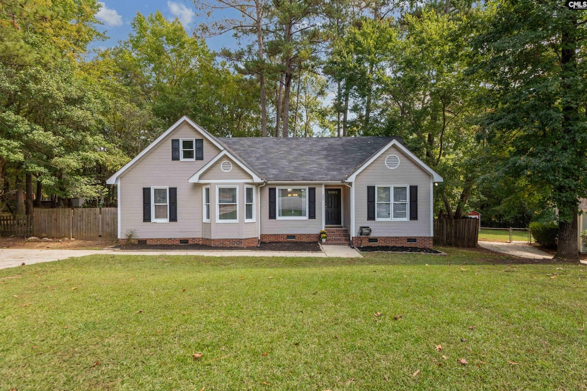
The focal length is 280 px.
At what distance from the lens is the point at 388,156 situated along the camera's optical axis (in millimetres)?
13305

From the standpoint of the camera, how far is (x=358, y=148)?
1638 cm

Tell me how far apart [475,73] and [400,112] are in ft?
21.2

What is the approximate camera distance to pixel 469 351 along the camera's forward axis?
3430 mm

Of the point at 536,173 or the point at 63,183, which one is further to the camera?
the point at 63,183

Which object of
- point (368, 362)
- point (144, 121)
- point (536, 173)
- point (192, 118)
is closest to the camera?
point (368, 362)

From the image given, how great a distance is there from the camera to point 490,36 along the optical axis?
35.3ft

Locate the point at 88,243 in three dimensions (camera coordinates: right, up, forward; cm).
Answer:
(-1042, -242, 1400)

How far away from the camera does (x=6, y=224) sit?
15234mm

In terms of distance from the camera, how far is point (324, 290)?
225 inches

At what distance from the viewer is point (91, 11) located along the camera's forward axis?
21.7 metres

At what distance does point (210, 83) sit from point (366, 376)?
2947 cm

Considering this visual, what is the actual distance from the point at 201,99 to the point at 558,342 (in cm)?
2794

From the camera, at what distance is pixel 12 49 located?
44.5 ft

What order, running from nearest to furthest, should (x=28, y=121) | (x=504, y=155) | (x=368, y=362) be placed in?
(x=368, y=362), (x=504, y=155), (x=28, y=121)

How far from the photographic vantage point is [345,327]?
404 centimetres

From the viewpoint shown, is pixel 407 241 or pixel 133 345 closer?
pixel 133 345

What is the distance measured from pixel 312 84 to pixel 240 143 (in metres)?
16.7

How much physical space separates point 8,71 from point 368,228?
19019 millimetres

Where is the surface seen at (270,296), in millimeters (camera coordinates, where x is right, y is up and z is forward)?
(-445, -1981, 5406)

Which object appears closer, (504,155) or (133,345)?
(133,345)

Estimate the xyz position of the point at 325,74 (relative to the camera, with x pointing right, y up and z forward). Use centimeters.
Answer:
(260, 993, 2250)

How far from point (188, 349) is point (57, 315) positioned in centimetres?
274
